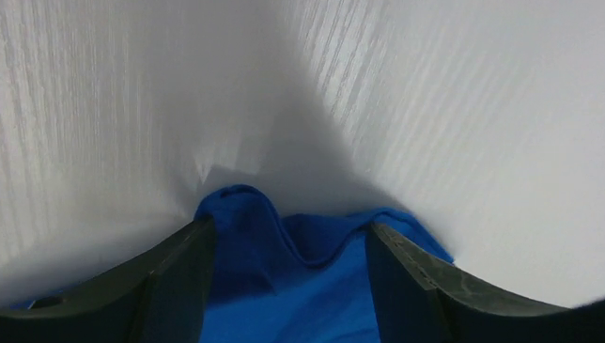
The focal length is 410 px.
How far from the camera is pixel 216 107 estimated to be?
0.404ft

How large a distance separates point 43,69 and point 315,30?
0.243 ft

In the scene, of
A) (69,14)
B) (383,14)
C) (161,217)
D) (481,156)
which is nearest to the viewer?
(69,14)

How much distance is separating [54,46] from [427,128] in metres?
0.12

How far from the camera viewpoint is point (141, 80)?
0.370 feet

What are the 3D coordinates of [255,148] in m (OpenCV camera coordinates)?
(-0.016, -0.008, 0.136)

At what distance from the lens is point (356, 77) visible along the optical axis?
0.13 metres

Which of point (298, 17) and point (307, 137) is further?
point (307, 137)

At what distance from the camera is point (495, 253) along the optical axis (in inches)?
8.23

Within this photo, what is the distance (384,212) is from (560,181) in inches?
3.53

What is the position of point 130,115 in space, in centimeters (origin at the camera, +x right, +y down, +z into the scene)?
(-5.1, -1.6, 11.8)

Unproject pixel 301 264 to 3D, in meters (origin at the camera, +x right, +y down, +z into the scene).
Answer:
(-0.001, 0.035, 0.154)

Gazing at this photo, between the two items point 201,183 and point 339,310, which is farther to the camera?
point 339,310

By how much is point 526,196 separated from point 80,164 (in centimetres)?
18.4

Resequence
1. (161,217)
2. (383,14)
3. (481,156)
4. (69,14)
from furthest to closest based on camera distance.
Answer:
(481,156), (161,217), (383,14), (69,14)

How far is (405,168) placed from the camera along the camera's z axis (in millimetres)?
158

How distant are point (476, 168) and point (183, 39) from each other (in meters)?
0.12

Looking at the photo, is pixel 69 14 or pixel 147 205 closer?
pixel 69 14

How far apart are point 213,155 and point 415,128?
72mm

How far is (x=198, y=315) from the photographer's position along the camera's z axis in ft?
0.40

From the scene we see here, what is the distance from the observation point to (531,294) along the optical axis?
24.6 cm

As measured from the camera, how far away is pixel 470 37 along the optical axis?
5.19 inches

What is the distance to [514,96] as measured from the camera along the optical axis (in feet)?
0.49
